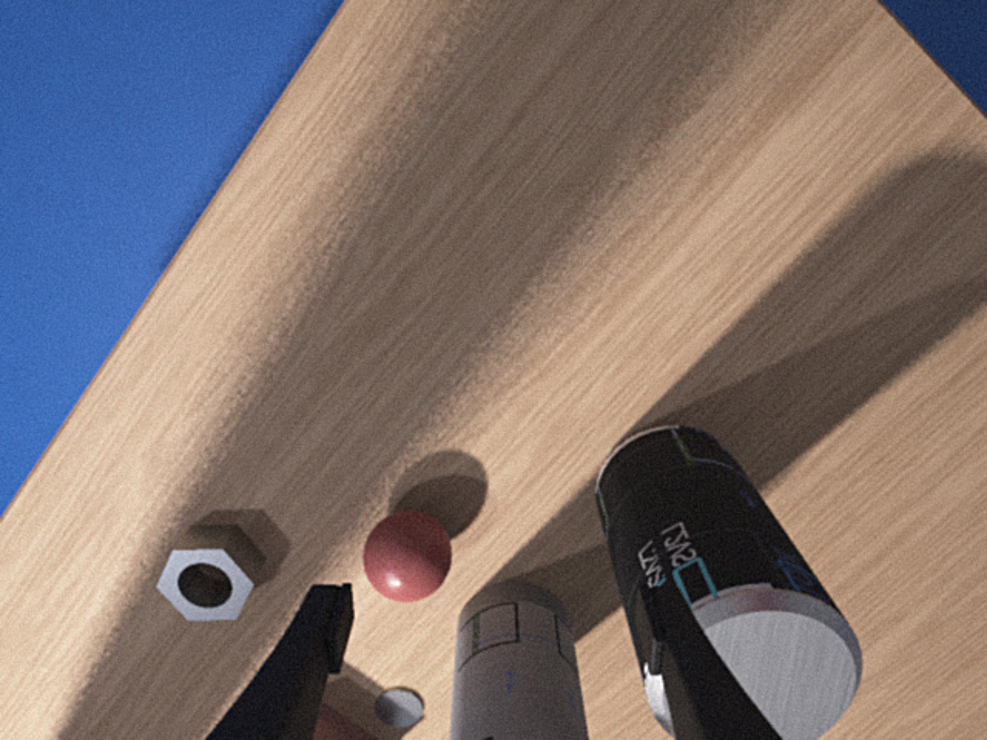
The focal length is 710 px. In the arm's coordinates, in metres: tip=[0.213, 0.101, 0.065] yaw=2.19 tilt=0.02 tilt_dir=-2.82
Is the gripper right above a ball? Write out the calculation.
Ball: pixel (407, 557)
Going straight down, the gripper lands at: (493, 356)
Error right in the picture ≈ -0.035 m
Error up in the picture ≈ -0.077 m
Picture right, in the arm's axes = (cos(yaw), sin(yaw)) = (cos(2.19), sin(2.19)) = (-0.580, 0.814)
Picture up, in the arm's axes = (-sin(yaw), cos(yaw)) = (-0.814, -0.580)
Move = error right × picture right + error up × picture up = -0.035 × (-0.580, 0.814) + (-0.077) × (-0.814, -0.580) = (0.083, 0.016) m
Target = tip + move = (0.213, 0.101) + (0.083, 0.016) = (0.296, 0.117) m
Distance to move = √(0.083² + 0.016²) = 0.085 m
Lined up (within 0.02 m)? 0.085 ≥ 0.02, so no
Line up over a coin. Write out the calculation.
Coin: pixel (398, 708)
Going straight down, the gripper lands at: (493, 356)
Error right in the picture ≈ -0.049 m
Error up in the picture ≈ -0.195 m
Picture right, in the arm's axes = (cos(yaw), sin(yaw)) = (cos(2.19), sin(2.19)) = (-0.580, 0.814)
Picture up, in the arm's axes = (-sin(yaw), cos(yaw)) = (-0.814, -0.580)
Move = error right × picture right + error up × picture up = -0.049 × (-0.580, 0.814) + (-0.195) × (-0.814, -0.580) = (0.187, 0.073) m
Target = tip + move = (0.213, 0.101) + (0.187, 0.073) = (0.400, 0.174) m
Distance to move = √(0.187² + 0.073²) = 0.201 m
Already lined up (within 0.02 m)? 0.201 ≥ 0.02, so no
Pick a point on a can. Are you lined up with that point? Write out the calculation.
Can: pixel (727, 577)
Going straight down, the gripper lands at: (493, 356)
Error right in the picture ≈ 0.071 m
Error up in the picture ≈ -0.032 m
Picture right, in the arm's axes = (cos(yaw), sin(yaw)) = (cos(2.19), sin(2.19)) = (-0.580, 0.814)
Picture up, in the arm's axes = (-sin(yaw), cos(yaw)) = (-0.814, -0.580)
Move = error right × picture right + error up × picture up = 0.071 × (-0.580, 0.814) + (-0.032) × (-0.814, -0.580) = (-0.015, 0.076) m
Target = tip + move = (0.213, 0.101) + (-0.015, 0.076) = (0.198, 0.177) m
Distance to move = √((-0.015)² + 0.076²) = 0.077 m
Lined up (within 0.02 m)? 0.077 ≥ 0.02, so no
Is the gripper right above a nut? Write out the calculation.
Nut: pixel (202, 588)
Going straight down, the gripper lands at: (493, 356)
Error right in the picture ≈ -0.137 m
Error up in the picture ≈ -0.113 m
Picture right, in the arm's axes = (cos(yaw), sin(yaw)) = (cos(2.19), sin(2.19)) = (-0.580, 0.814)
Picture up, in the arm's axes = (-sin(yaw), cos(yaw)) = (-0.814, -0.580)
Move = error right × picture right + error up × picture up = -0.137 × (-0.580, 0.814) + (-0.113) × (-0.814, -0.580) = (0.171, -0.046) m
Target = tip + move = (0.213, 0.101) + (0.171, -0.046) = (0.384, 0.055) m
Distance to move = √(0.171² + (-0.046)²) = 0.177 m
Lined up (within 0.02 m)? 0.177 ≥ 0.02, so no
